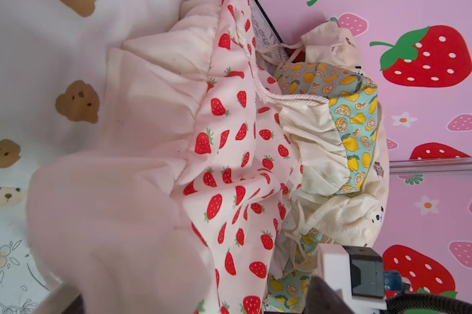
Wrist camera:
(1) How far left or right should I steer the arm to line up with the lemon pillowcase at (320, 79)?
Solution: 16.7 cm to the right
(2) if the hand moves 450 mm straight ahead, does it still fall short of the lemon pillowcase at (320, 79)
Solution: Nope
